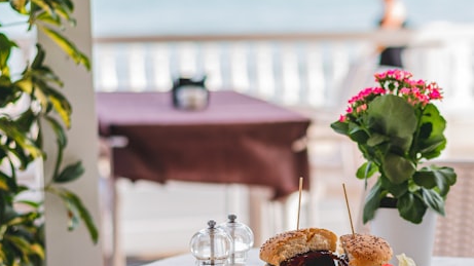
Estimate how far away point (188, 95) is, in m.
4.64
